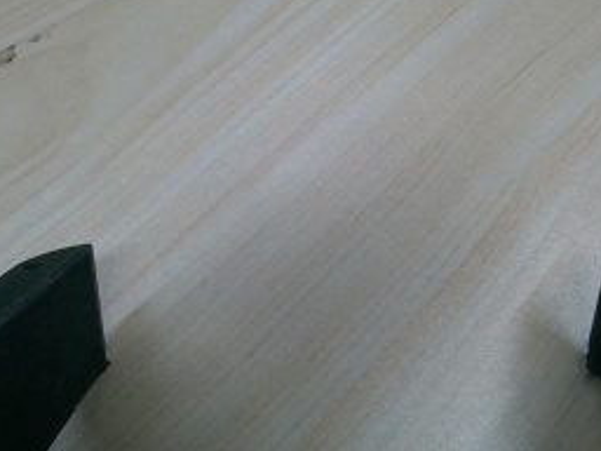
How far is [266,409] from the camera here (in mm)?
92

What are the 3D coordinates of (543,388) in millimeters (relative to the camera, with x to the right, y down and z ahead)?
(45, 30, 93)

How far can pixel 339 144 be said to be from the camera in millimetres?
119

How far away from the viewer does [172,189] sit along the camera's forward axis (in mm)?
113

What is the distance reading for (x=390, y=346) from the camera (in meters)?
0.10

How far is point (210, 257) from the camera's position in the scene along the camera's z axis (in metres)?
0.10

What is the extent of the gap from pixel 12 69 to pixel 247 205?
0.07 m

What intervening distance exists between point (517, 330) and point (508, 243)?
0.062 ft

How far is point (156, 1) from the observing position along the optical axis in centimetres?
14.1

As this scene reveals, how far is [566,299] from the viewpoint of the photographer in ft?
0.33

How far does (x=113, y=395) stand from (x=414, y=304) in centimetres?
6.0

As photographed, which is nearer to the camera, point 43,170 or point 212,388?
point 212,388

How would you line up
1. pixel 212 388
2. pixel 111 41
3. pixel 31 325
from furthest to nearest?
pixel 111 41 → pixel 212 388 → pixel 31 325

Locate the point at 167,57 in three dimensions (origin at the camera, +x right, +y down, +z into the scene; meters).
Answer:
(-0.034, -0.043, 0.131)

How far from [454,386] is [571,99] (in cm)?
7.8

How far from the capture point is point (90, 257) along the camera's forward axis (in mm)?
82

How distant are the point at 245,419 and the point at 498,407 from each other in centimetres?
4.6

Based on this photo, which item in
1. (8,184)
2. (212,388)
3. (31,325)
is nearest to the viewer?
(31,325)

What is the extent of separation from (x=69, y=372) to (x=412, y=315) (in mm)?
62

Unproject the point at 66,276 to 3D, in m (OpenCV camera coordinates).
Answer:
(-0.035, 0.008, 0.075)

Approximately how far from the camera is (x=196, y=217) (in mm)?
110

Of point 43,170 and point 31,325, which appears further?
point 43,170

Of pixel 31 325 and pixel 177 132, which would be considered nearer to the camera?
pixel 31 325
